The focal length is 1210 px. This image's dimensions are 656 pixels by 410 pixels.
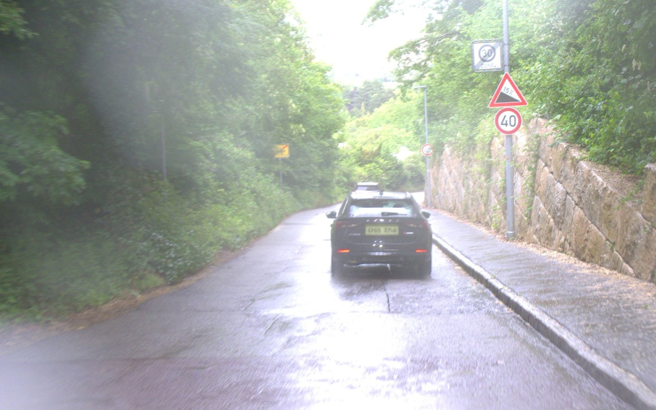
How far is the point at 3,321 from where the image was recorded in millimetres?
12384

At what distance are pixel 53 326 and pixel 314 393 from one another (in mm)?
5282

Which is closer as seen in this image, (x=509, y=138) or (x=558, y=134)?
(x=558, y=134)

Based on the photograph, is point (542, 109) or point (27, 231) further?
point (542, 109)

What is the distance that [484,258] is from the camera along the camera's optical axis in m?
21.8

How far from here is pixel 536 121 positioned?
1182 inches

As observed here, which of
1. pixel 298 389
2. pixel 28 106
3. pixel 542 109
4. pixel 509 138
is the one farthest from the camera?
pixel 509 138

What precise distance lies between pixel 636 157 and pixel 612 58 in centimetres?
170

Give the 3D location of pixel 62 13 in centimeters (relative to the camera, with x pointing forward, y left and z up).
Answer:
(1490, 326, 234)

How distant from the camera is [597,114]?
73.4 feet

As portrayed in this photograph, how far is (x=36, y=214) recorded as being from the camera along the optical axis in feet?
50.8

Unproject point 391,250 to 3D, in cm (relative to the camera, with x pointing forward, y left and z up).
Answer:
(1973, -103, -73)

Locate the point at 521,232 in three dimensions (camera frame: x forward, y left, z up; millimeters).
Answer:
(26246, -4180, -595)

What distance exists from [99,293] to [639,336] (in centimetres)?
728

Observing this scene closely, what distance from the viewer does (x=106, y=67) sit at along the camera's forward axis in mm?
17547

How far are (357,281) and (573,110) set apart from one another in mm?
5834

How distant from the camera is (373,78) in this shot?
26.1m

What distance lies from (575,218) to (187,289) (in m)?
6.94

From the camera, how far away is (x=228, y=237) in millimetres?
26837

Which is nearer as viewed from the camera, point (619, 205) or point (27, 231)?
point (27, 231)

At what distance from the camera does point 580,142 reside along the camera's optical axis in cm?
2250

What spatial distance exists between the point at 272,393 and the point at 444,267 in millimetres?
14178

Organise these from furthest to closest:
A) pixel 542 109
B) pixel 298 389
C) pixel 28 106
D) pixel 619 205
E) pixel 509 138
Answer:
pixel 509 138
pixel 542 109
pixel 619 205
pixel 28 106
pixel 298 389
